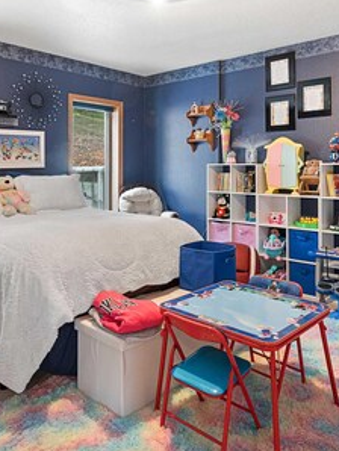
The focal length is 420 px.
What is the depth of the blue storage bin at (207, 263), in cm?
247.1
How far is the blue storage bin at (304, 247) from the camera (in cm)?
414.1
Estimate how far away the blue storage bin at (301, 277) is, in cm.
412.1
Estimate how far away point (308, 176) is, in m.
4.188
